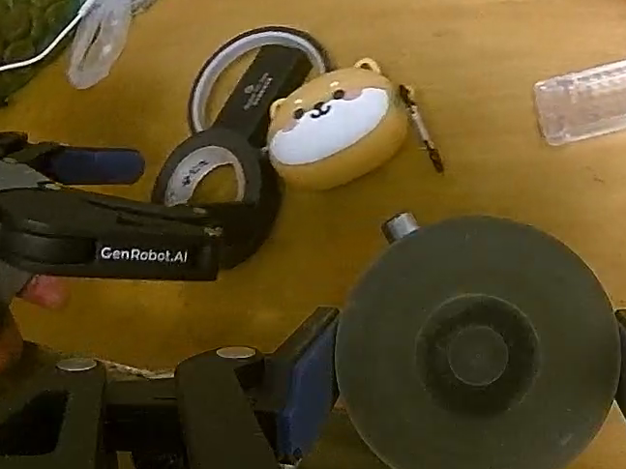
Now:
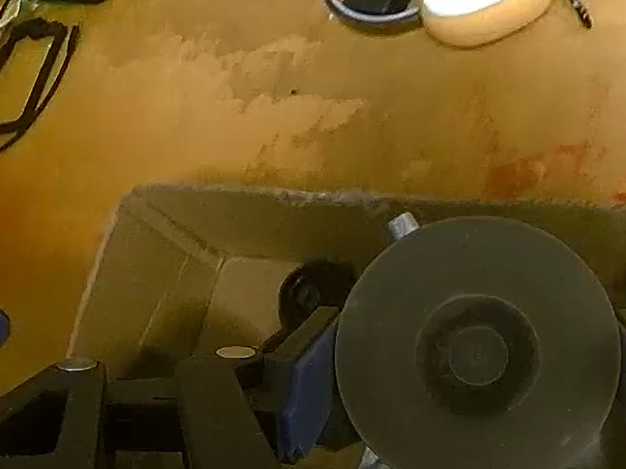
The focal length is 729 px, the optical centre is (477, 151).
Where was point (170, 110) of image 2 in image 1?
hidden
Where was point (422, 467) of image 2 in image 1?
on the gripper
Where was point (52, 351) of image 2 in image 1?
out of view
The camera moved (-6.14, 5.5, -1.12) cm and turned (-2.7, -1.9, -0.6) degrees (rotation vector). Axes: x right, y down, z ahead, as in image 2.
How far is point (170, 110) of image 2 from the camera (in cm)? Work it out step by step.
In image 1: hidden, so can't triangulate
Depth ≈ 42.6 cm
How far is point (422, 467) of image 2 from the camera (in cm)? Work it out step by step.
In image 1: it moves with the camera, so can't triangulate
Depth ≈ 11.7 cm
